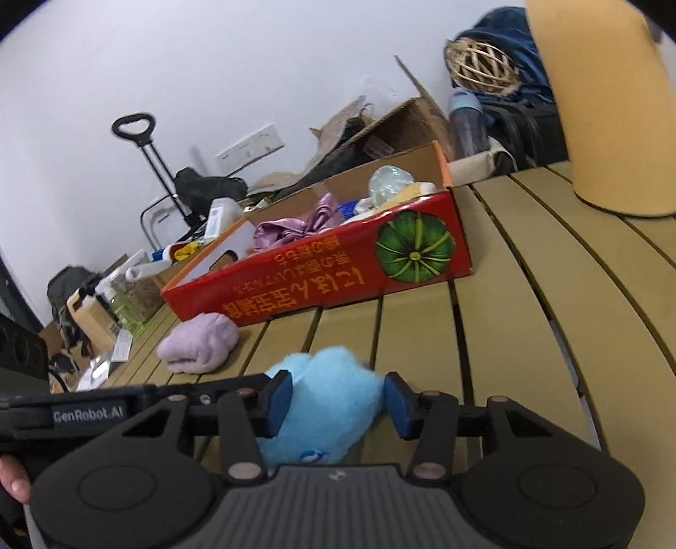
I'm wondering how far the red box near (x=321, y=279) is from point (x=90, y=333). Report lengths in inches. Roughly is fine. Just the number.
23
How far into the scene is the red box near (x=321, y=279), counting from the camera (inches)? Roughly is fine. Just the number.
10
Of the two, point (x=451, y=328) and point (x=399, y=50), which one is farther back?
point (x=399, y=50)
